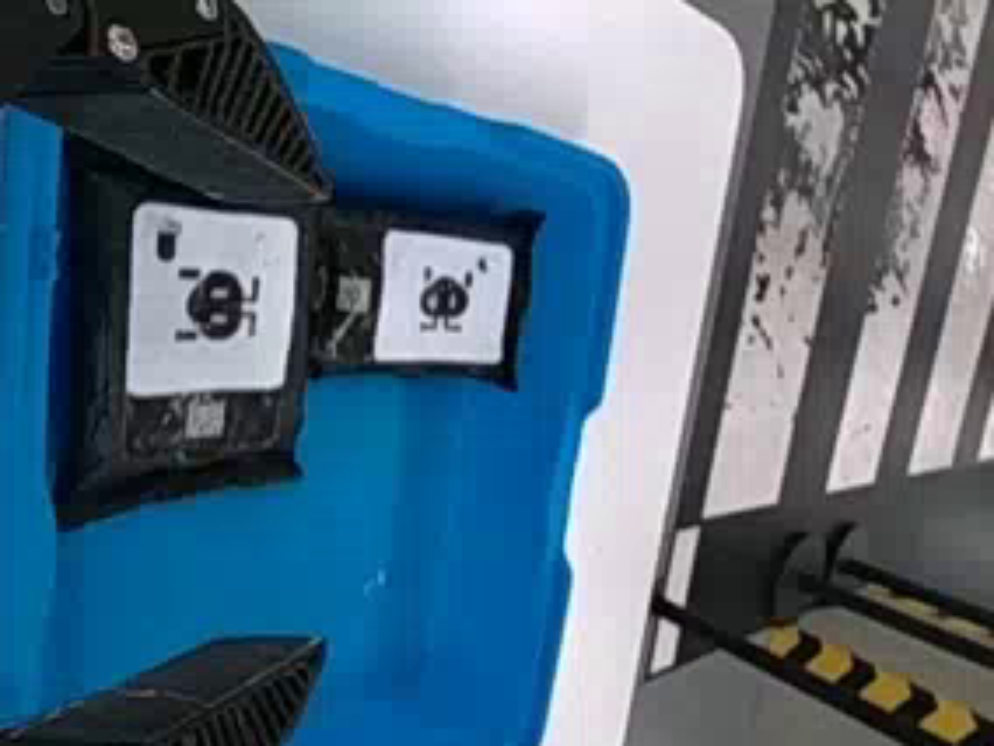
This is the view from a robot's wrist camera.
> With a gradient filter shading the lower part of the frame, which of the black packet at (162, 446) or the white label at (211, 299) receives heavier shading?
the black packet
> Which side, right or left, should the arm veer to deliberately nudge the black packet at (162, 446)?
left
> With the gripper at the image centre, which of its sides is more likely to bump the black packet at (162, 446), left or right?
left
